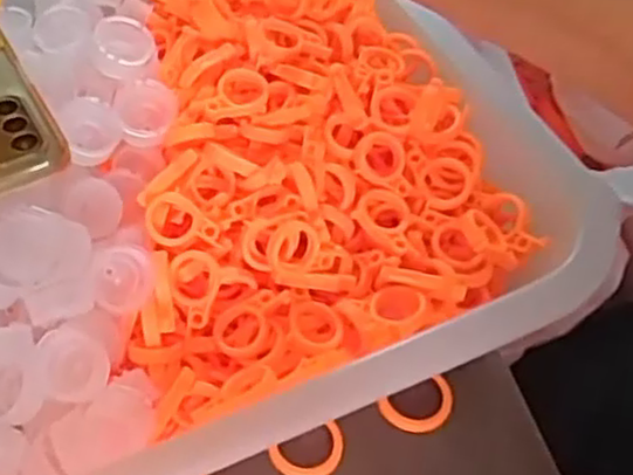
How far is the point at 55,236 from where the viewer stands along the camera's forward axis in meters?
0.333

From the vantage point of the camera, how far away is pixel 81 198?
35.1 centimetres

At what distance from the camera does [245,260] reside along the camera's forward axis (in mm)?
365

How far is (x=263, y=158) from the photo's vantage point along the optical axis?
39.0cm

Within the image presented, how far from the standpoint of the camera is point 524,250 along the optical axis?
392 millimetres

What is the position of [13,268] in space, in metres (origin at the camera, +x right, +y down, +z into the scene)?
(-0.126, 0.013, 0.322)

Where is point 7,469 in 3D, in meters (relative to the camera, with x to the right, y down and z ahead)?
(-0.121, 0.091, 0.302)

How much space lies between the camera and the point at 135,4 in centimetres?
43.1

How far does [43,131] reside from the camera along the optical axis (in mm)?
320

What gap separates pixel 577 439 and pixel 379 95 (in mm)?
397

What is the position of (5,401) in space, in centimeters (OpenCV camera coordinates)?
(-12.9, 6.8, 32.1)

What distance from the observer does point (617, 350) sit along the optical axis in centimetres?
73.1

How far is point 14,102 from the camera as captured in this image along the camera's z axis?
331 millimetres

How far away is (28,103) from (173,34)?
4.47 inches

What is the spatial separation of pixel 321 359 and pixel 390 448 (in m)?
0.080
